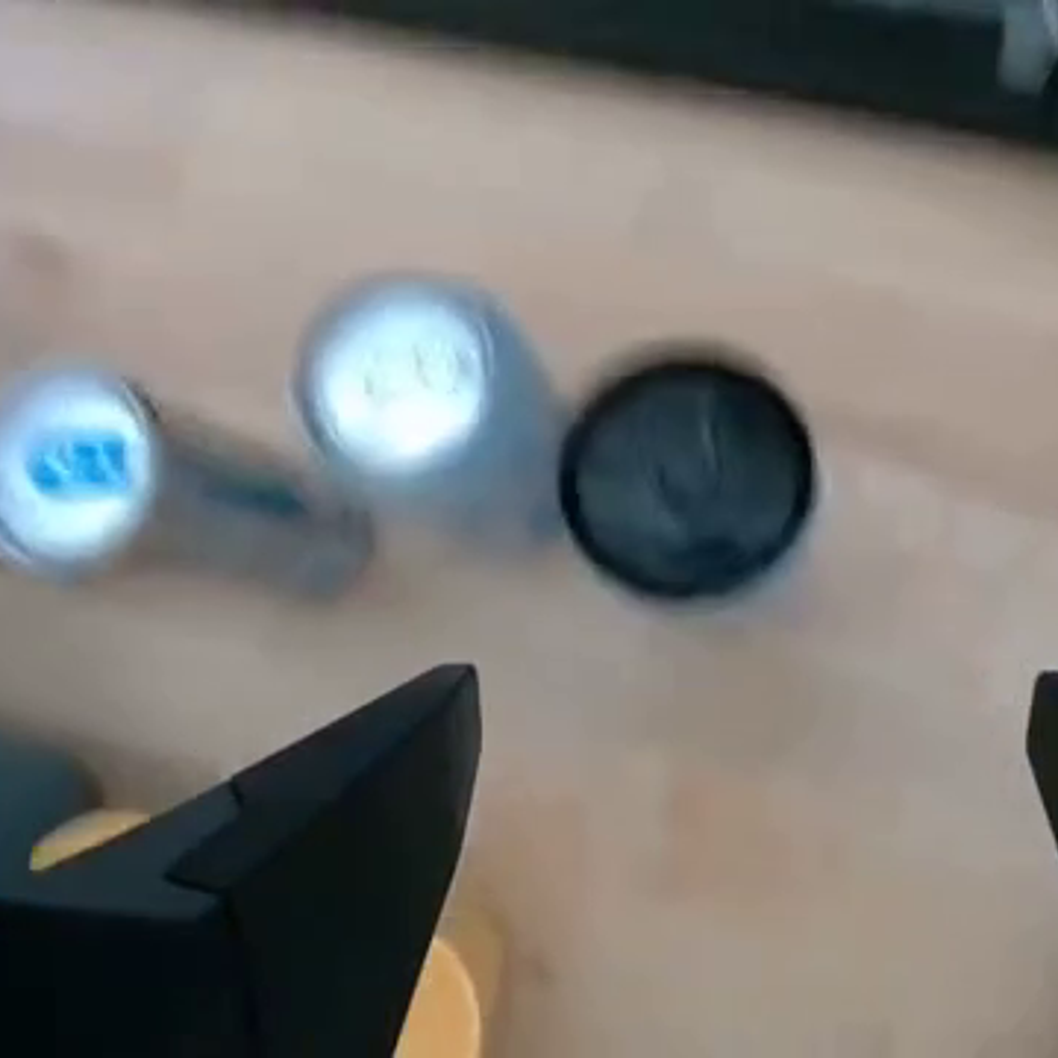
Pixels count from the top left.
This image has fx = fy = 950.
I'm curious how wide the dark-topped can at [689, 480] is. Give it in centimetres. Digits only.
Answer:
5.1
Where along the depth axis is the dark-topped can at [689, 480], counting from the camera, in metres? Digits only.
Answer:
0.190
